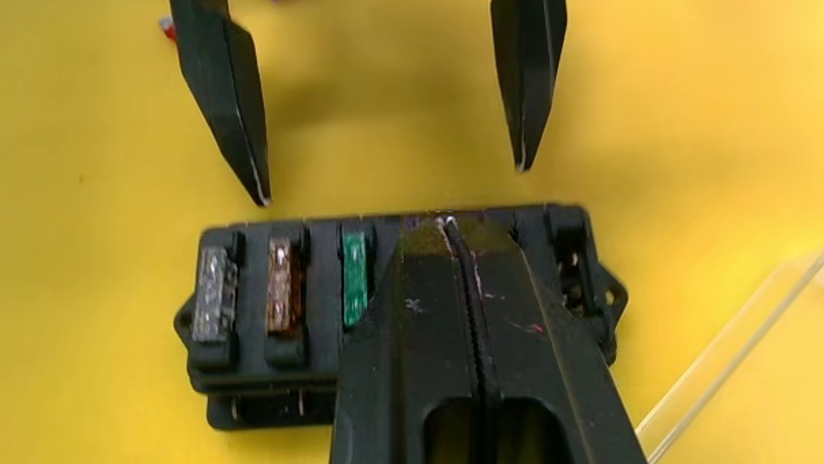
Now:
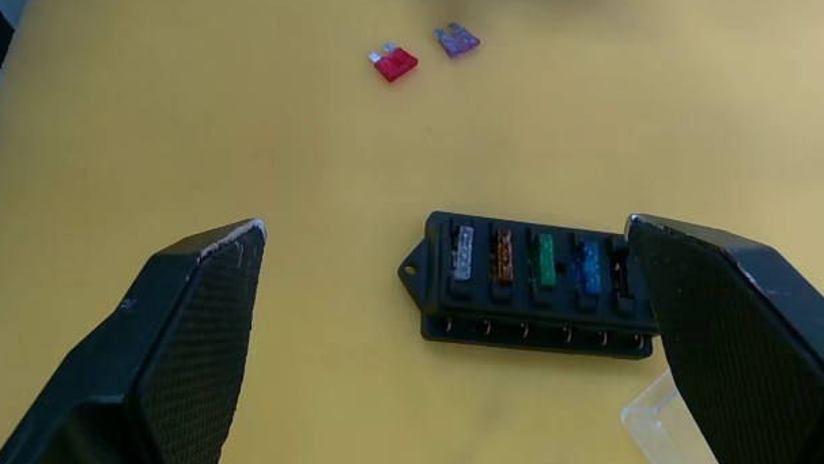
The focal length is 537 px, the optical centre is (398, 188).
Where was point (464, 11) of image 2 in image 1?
out of view
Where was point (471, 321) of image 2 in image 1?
[275, 398]
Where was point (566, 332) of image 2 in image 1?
hidden
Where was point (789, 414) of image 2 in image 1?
on the gripper
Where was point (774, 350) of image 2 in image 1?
on the gripper
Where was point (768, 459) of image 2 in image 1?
on the gripper
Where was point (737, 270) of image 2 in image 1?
on the gripper
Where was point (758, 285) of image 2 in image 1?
on the gripper
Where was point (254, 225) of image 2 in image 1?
on the gripper
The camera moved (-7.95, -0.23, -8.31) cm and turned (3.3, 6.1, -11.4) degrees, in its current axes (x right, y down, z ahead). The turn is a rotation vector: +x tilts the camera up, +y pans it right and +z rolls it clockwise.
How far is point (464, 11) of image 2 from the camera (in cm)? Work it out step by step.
Same point in image 1: out of view, so can't triangulate
Depth ≈ 29.1 cm
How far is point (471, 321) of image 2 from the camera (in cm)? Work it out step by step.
Same point in image 1: (275, 398)
Lens distortion: small
Corrected for the turn = (275, 398) rotated by (-3.3, -6.1, 11.4) degrees = (164, 406)
Parallax in x = 164 - 471 = -307 px
Pixels from centre = 164 - 398 = -234 px
Depth = (focal length * move right - pixels from centre * move ahead) / parallax = (537 * (-7.95) - (-234) * (-8.31)) / (-307) = (-4269.15 - 1944.54) / (-307) = -6213.69 / (-307) = 20.2 cm
